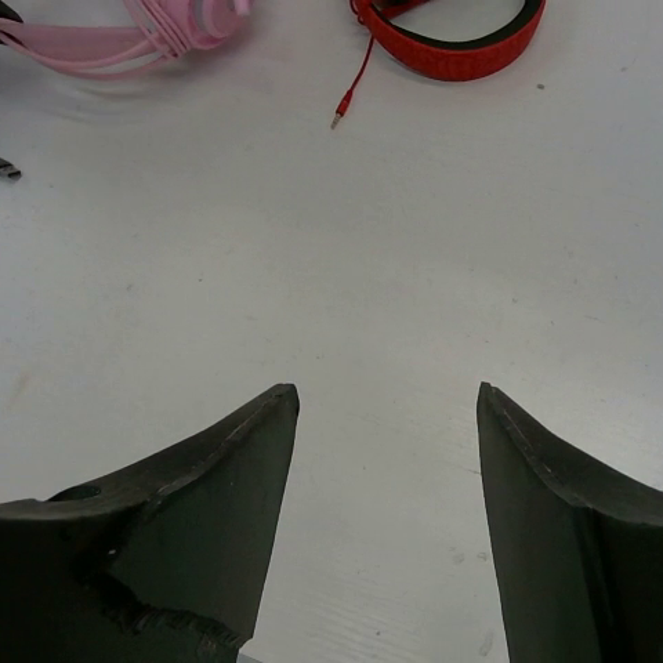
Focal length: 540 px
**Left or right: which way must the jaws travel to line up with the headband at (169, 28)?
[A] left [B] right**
A

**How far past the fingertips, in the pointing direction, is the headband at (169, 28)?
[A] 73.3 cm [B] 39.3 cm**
B

